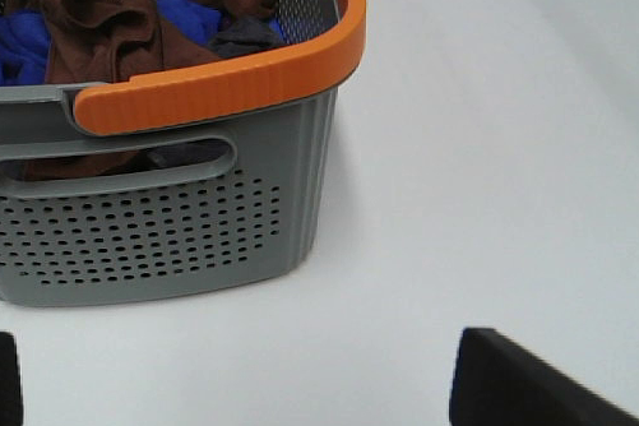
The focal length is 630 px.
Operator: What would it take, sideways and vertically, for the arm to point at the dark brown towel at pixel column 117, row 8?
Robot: That's 7.8 cm to the left and 4.7 cm up.
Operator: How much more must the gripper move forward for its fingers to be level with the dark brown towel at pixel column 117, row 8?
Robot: Roughly 36.4 cm.
